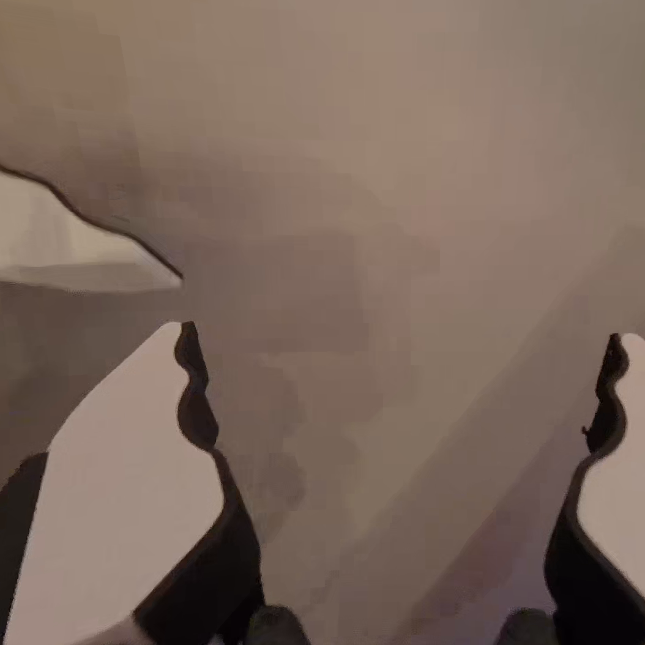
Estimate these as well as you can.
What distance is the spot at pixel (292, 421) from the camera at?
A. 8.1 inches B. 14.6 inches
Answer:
A.
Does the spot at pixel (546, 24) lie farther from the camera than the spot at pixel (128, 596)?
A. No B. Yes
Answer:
B.
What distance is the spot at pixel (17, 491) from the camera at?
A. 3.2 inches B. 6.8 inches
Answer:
A.
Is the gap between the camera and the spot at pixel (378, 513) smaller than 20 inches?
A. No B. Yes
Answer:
B.
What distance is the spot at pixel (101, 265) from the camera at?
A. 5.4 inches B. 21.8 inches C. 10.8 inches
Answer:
A.
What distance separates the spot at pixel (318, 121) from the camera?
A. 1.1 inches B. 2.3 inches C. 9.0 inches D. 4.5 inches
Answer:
C.
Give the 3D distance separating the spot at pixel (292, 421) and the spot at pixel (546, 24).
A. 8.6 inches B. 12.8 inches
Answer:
A.
